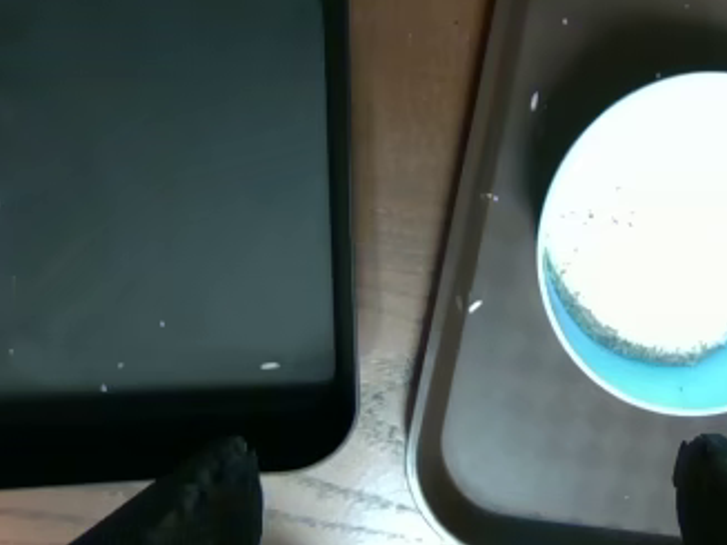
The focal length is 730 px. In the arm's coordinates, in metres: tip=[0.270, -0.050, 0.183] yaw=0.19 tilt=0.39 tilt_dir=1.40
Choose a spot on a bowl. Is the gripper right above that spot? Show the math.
Bowl: at (708, 172)
Going straight down, the gripper lands at: (392, 256)
Gap right in the image ≈ 0.124 m
Gap up in the image ≈ 0.034 m
Image right, in the arm's axes = (cos(yaw), sin(yaw)) = (cos(0.19), sin(0.19)) = (0.982, 0.189)
Image up, in the arm's axes = (-sin(yaw), cos(yaw)) = (-0.189, 0.982)
Move = gap right × image right + gap up × image up = 0.124 × (0.982, 0.189) + 0.034 × (-0.189, 0.982) = (0.115, 0.057) m
New position = tip + move = (0.270, -0.050) + (0.115, 0.057) = (0.385, 0.007) m
Distance to move = √(0.115² + 0.057²) = 0.128 m
Lined up (within 0.02 m)? 0.128 ≥ 0.02, so no
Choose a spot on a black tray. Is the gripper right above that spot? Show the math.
Black tray: at (50, 292)
Going straight down, the gripper lands at: (392, 256)
Gap right in the image ≈ -0.127 m
Gap up in the image ≈ -0.011 m
Image right, in the arm's axes = (cos(yaw), sin(yaw)) = (cos(0.19), sin(0.19)) = (0.982, 0.189)
Image up, in the arm's axes = (-sin(yaw), cos(yaw)) = (-0.189, 0.982)
Move = gap right × image right + gap up × image up = -0.127 × (0.982, 0.189) + (-0.011) × (-0.189, 0.982) = (-0.123, -0.035) m
New position = tip + move = (0.270, -0.050) + (-0.123, -0.035) = (0.147, -0.085) m
Distance to move = √((-0.123)² + (-0.035)²) = 0.128 m
Lined up (within 0.02 m)? 0.128 ≥ 0.02, so no
